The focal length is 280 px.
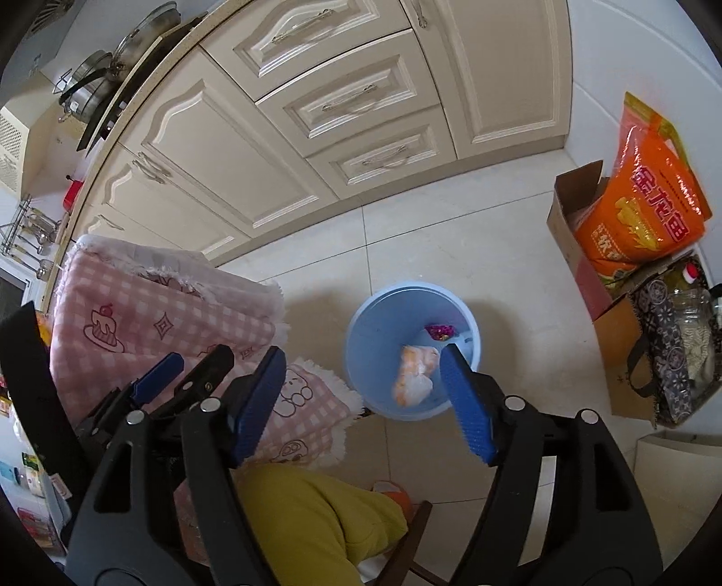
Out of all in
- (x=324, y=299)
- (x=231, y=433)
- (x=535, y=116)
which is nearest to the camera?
(x=231, y=433)

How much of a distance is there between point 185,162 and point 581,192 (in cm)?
110.8

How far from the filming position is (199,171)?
0.69 m

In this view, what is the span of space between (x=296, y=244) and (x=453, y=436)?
844 millimetres

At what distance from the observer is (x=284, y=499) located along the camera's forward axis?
0.21m

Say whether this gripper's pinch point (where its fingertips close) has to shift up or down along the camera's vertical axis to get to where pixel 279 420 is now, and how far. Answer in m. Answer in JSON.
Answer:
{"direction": "down", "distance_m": 0.113}

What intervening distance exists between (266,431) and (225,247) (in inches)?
39.92

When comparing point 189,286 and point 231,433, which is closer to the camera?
point 231,433

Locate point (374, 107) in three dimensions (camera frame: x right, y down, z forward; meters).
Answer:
(0.028, -0.420, 0.594)

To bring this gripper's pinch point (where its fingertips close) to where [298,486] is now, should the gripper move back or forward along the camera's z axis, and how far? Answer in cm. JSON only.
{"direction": "forward", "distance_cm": 10.1}

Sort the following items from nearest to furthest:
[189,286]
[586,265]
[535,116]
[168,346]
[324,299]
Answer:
[168,346]
[189,286]
[586,265]
[535,116]
[324,299]

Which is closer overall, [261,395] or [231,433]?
[231,433]

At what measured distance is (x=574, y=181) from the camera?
20.07 inches

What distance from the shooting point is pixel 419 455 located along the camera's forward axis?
59.3cm

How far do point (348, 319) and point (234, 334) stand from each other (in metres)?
0.52

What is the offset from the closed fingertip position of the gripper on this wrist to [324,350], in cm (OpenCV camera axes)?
(-11.9, 18.8, 69.8)

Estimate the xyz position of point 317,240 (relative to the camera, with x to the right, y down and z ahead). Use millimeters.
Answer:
(-168, -135, 1004)

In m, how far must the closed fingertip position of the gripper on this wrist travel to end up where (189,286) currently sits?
0.27

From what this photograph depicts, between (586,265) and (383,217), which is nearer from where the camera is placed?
(586,265)

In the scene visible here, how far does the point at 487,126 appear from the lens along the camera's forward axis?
647mm

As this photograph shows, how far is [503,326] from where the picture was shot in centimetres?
63.7

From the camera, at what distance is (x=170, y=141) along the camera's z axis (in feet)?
1.86

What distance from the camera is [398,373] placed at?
645mm

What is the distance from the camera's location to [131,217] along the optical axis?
0.79 metres

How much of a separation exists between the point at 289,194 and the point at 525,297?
76.6 cm

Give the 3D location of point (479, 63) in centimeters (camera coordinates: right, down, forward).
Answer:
(27.3, -50.4, 47.0)

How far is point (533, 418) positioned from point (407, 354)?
60.1 centimetres
